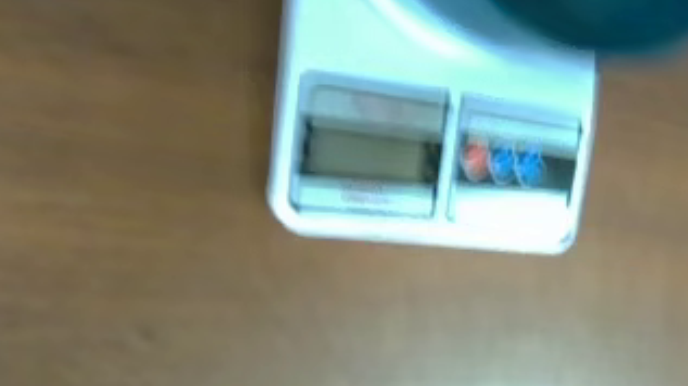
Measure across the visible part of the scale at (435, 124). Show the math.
Actual size ≈ 12.0 cm
Edge pixels: (282, 34), (594, 59)
Size in the image = √((594 − 282)² + (59 − 34)²) = 313 px
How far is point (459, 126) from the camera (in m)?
0.311
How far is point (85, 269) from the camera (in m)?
0.271
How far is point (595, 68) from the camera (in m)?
0.339
